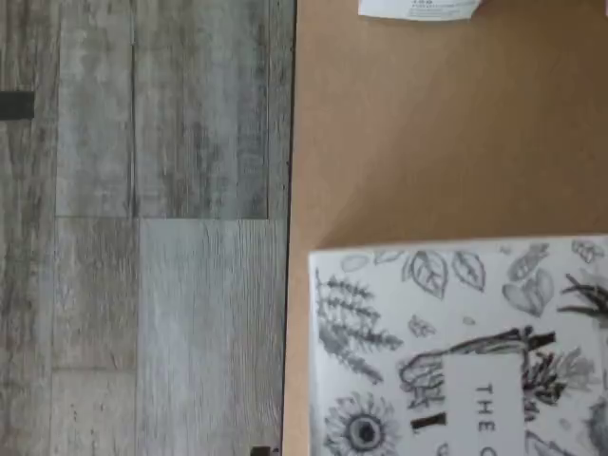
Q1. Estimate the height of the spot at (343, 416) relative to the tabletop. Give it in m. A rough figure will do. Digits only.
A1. 0.18

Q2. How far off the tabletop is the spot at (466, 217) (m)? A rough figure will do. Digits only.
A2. 0.00

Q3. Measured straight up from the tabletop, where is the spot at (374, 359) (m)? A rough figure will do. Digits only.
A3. 0.18

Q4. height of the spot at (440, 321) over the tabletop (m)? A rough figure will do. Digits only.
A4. 0.18

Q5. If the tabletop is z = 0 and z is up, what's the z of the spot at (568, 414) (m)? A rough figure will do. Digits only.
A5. 0.19

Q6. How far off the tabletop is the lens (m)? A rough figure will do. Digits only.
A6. 0.29

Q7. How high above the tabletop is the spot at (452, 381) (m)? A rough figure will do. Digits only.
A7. 0.18

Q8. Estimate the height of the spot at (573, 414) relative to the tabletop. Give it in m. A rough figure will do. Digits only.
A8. 0.19

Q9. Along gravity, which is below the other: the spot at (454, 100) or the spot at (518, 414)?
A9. spot at (454, 100)

